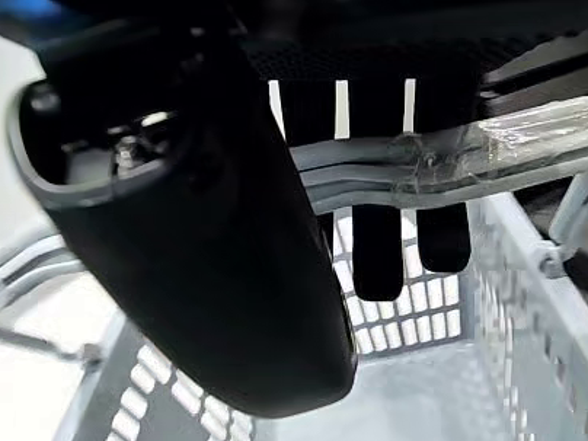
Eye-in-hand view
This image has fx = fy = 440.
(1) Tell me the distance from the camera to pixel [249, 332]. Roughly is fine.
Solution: 67mm
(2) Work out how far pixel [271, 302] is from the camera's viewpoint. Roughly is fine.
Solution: 66mm
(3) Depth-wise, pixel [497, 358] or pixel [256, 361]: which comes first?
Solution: Pixel [256, 361]
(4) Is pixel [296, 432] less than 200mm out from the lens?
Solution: Nope
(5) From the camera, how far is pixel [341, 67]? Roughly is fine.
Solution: 75mm
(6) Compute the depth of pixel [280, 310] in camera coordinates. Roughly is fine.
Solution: 67mm
